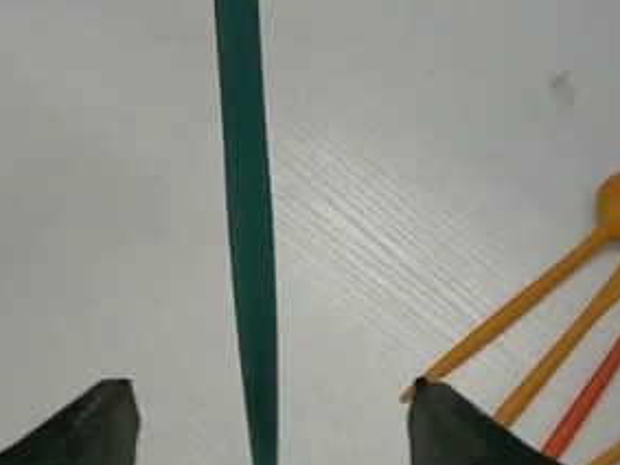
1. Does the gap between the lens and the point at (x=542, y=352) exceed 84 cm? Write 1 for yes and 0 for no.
0
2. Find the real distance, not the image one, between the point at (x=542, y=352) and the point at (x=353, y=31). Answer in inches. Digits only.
8.4
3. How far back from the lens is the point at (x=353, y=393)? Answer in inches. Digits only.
16.8
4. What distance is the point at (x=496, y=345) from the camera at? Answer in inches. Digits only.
16.9
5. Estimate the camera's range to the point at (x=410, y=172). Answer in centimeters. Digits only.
47.1
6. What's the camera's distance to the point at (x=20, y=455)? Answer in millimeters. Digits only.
103
